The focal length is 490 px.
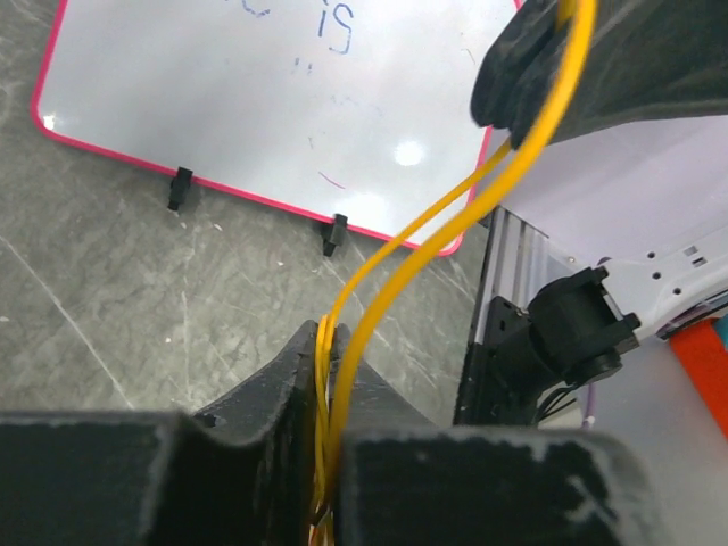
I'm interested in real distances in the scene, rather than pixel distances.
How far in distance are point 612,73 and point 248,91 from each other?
427 millimetres

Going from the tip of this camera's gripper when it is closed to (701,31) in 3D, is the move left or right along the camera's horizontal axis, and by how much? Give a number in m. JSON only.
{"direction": "right", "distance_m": 0.067}

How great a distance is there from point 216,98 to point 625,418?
0.57m

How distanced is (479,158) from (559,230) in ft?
0.88

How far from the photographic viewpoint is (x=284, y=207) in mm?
470

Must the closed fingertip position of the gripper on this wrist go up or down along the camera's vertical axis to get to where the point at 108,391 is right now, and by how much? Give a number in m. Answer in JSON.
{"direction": "down", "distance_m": 0.063}

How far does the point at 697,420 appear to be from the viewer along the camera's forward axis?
25.77 inches

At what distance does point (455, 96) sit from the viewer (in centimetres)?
51.7

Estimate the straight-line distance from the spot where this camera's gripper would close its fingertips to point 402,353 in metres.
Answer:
0.34

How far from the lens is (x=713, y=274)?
1.234ft

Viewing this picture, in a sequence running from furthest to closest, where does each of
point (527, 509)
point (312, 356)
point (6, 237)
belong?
point (6, 237) > point (312, 356) > point (527, 509)

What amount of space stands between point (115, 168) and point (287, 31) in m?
0.20

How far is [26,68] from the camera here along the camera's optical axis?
0.46 m

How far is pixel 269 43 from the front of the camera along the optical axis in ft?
1.50

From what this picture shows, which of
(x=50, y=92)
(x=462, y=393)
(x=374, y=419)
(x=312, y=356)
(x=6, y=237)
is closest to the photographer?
(x=374, y=419)

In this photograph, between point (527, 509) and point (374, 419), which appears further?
point (374, 419)

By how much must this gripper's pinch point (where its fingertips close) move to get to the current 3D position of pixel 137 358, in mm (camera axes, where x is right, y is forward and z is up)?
(-154, 202, -44)

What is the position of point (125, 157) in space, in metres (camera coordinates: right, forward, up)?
(-0.210, 0.423, 0.102)

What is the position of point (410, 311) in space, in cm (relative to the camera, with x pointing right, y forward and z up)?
(4.7, 51.5, -4.0)

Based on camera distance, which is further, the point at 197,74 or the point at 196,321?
the point at 197,74

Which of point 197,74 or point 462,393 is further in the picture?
point 462,393

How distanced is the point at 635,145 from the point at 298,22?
0.44m

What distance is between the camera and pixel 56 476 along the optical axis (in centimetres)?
3.1

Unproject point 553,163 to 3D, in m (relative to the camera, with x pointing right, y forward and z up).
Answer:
(0.255, 0.670, 0.148)

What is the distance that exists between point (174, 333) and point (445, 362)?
0.859 feet

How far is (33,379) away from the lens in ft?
1.02

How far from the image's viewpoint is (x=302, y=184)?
1.553ft
